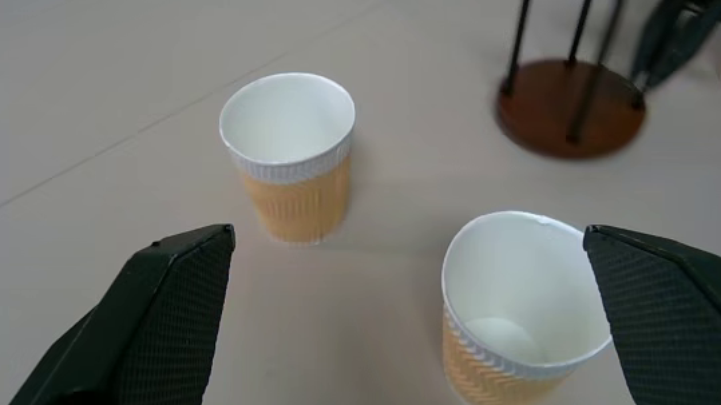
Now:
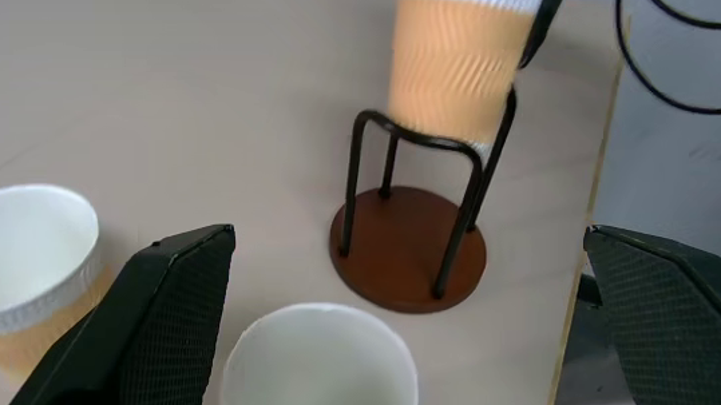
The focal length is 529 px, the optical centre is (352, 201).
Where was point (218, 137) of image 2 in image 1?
[455, 59]
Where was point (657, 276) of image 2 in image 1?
on the gripper
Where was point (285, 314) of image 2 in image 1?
[505, 215]
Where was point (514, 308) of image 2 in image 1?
out of view
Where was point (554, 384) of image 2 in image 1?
out of view
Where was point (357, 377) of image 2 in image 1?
[557, 291]
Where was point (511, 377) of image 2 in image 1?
hidden
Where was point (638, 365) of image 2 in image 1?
on the gripper
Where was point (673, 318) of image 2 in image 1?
on the gripper
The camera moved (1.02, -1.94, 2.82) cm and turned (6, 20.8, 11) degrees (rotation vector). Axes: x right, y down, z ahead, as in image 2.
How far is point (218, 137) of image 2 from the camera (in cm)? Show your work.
Match in image 1: (455, 59)
Lens distortion: small
With the camera's turn undone = (455, 59) rotated by (-6, -20.8, -11) degrees = (238, 119)
Parallax in x = 238 - 218 = 20 px
Pixels from centre = 238 - 352 = -114 px
Depth = (focal length × move right - pixels from centre × move ahead) / parallax = (529 × 1.02 - (-114) × 2.82) / 20 = (539.58 - (-321.48)) / 20 = 861.06 / 20 = 43.1 cm
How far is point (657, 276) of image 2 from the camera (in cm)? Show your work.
Match in image 1: it moves with the camera, so can't triangulate
Depth ≈ 8.0 cm
